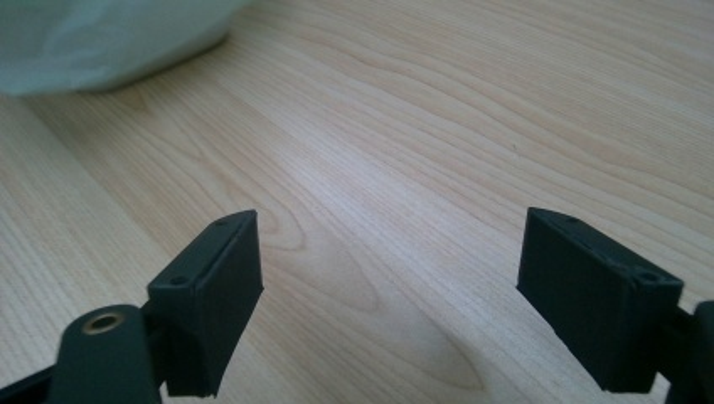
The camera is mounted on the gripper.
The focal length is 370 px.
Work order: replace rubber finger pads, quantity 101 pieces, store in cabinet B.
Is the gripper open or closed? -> The gripper is open, with a wide gap between its two jaws.
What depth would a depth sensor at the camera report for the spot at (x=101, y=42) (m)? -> about 0.184 meters
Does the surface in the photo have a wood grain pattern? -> Yes, the surface has a visible wood grain pattern.
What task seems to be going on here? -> No clear task can be made out, as the gripper is just held over the surface with nothing between its jaws.
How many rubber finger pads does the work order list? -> The work order lists 101 pieces.
